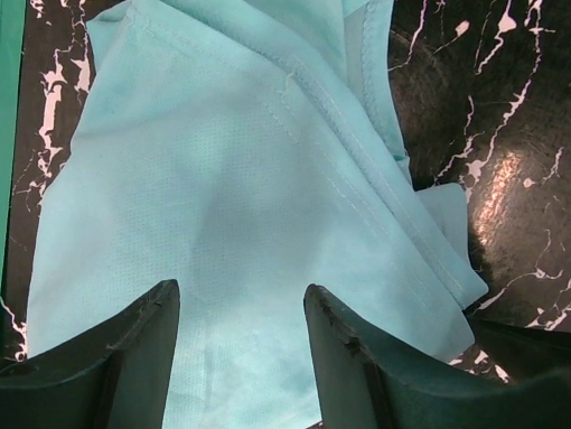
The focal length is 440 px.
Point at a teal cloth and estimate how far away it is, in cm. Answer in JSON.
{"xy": [237, 166], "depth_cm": 17.7}
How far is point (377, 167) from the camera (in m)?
0.195
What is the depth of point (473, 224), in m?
0.244
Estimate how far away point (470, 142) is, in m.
0.228
